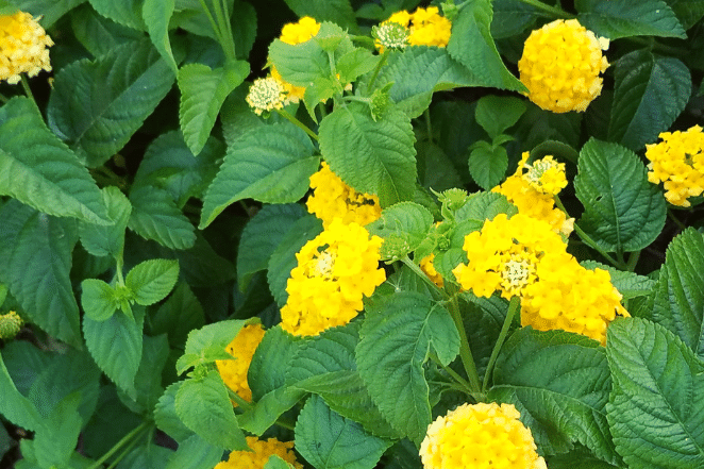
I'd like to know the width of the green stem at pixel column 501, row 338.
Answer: About 0.2 cm.
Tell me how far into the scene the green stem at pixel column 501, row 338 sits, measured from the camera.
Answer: Roughly 42.4 cm from the viewpoint.
